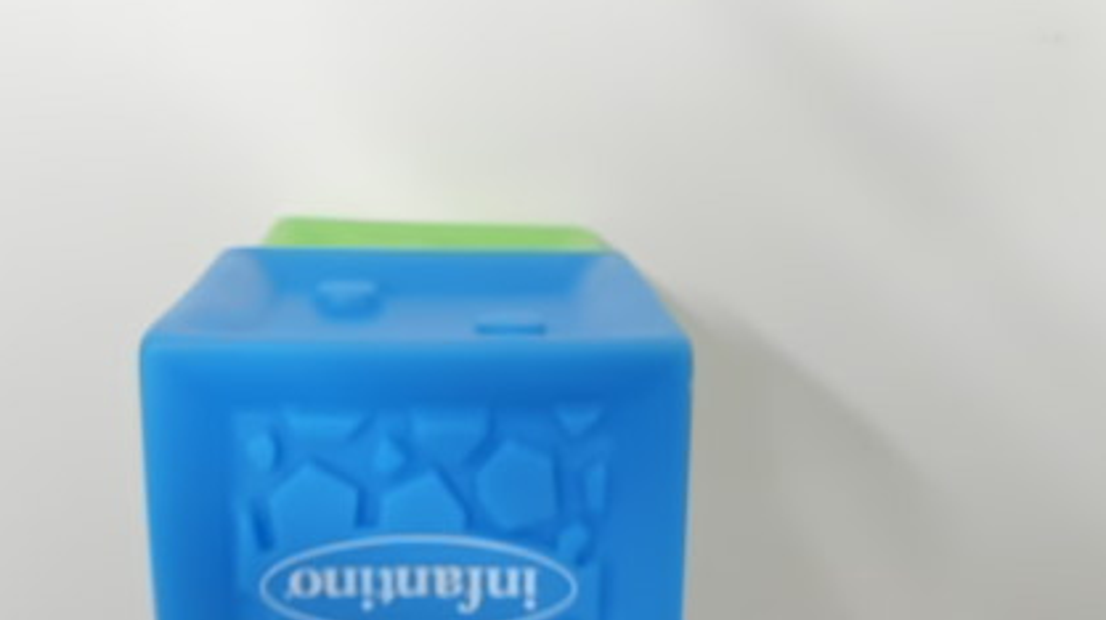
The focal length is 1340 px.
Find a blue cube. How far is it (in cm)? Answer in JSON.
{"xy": [423, 454], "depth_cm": 13.2}
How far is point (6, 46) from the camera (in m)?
0.219
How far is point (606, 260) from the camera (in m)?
0.205
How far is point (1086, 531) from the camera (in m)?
0.243
